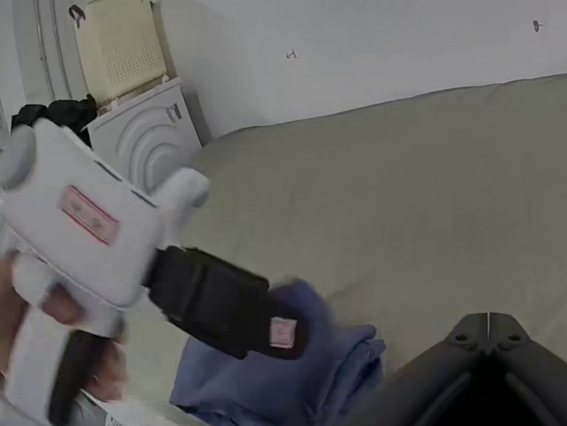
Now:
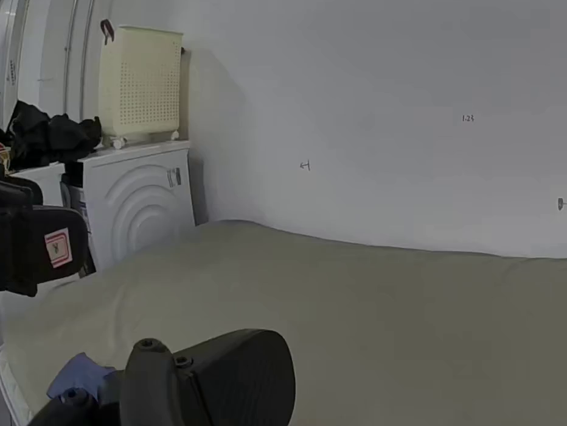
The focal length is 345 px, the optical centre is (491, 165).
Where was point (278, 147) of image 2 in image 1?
[263, 48]
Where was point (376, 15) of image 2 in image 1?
out of view
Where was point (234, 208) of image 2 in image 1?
[234, 119]
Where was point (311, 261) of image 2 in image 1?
[313, 130]
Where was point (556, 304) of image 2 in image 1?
[543, 102]
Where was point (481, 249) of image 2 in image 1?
[470, 84]
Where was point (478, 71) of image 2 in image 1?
out of view
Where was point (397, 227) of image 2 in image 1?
[388, 83]
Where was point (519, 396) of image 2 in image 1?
[512, 163]
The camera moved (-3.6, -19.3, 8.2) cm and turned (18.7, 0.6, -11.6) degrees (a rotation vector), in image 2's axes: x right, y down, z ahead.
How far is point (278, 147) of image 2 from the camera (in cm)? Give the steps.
Match in image 1: (263, 48)
Lens distortion: too large to triangulate
Estimated depth ≈ 121.4 cm
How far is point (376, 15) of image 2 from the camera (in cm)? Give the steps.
Match in image 1: out of view, so can't triangulate
Estimated depth ≈ 112.8 cm
